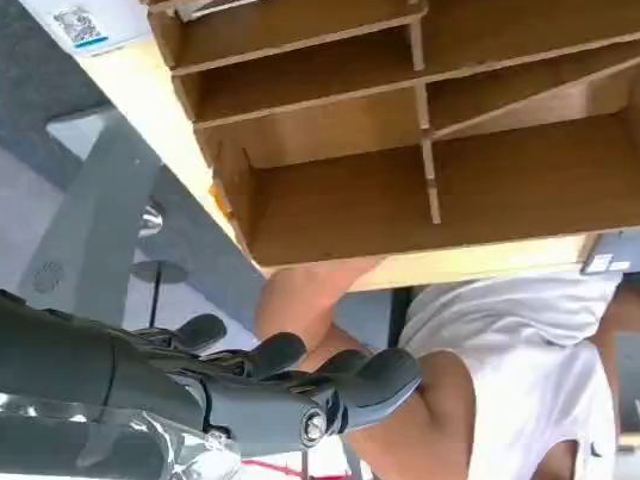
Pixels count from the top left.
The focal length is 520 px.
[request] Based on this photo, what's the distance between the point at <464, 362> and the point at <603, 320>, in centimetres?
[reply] Approx. 26.5 cm
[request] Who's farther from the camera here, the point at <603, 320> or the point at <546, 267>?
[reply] The point at <603, 320>
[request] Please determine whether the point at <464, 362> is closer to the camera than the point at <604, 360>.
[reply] Yes
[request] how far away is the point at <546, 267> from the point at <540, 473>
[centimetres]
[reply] Approx. 29.6 cm
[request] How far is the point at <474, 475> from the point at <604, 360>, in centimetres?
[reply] Approx. 30.1 cm
